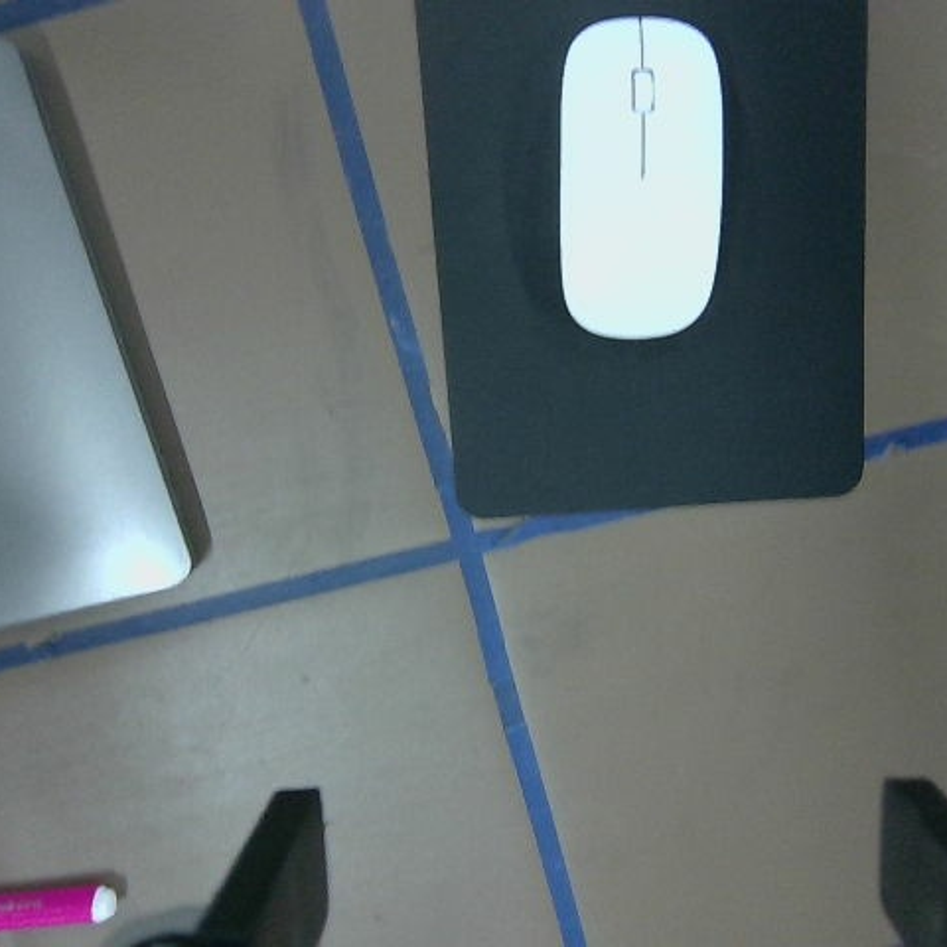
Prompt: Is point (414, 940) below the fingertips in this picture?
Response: Yes.

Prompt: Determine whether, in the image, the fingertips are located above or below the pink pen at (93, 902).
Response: In the image, the fingertips are above the pink pen at (93, 902).

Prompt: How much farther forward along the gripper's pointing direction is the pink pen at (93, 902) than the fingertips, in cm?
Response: I'd say 22.7 cm.

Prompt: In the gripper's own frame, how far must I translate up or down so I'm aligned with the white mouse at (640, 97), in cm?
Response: Move 17.1 cm up.

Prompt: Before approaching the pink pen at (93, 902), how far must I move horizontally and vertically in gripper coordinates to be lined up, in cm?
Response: Move the gripper 20.5 cm left and 15.8 cm down.

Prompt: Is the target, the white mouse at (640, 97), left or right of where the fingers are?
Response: Pretty sure it's right.

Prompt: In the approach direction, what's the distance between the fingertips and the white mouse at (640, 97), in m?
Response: 0.185 m along the approach axis.

